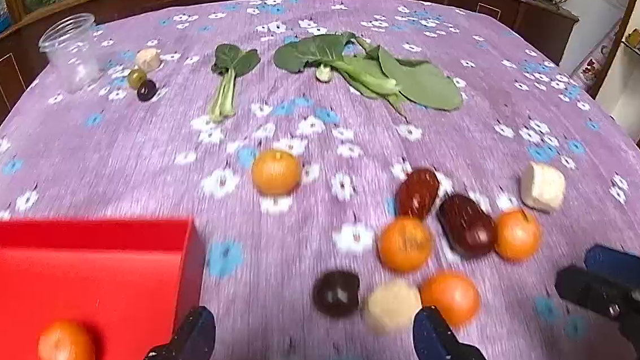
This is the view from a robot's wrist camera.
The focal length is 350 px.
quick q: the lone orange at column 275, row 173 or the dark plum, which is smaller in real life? the dark plum
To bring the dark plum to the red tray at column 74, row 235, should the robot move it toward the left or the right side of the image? left
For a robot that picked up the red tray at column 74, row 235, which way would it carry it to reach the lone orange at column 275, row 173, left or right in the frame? right
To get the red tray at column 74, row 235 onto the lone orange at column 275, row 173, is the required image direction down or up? up
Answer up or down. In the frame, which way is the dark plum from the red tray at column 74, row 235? down
